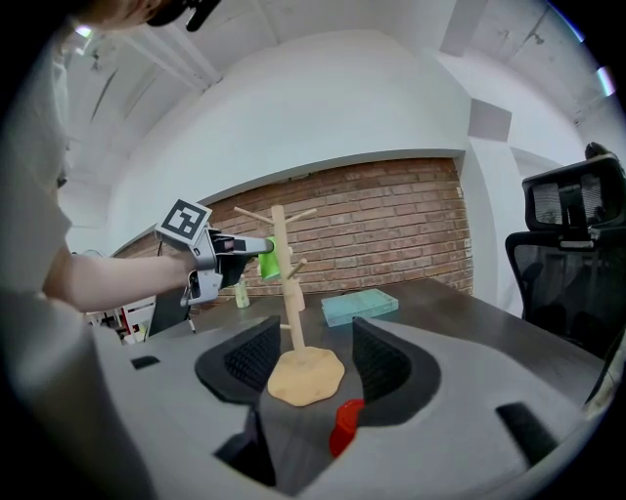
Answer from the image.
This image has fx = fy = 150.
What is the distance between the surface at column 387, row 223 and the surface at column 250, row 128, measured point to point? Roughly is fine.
About 1001 mm
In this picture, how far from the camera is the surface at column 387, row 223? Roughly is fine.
About 736 mm
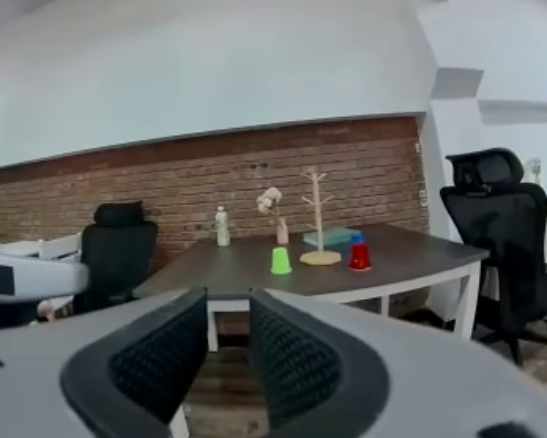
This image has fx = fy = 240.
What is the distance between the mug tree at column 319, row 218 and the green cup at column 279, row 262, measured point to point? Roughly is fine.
About 236 mm
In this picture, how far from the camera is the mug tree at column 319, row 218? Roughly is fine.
About 946 mm
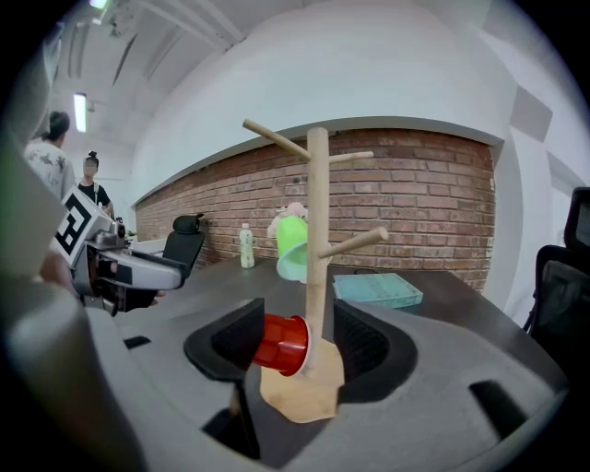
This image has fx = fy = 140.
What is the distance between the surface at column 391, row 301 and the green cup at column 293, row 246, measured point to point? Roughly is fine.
About 360 mm
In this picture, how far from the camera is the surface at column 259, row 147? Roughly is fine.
About 795 mm
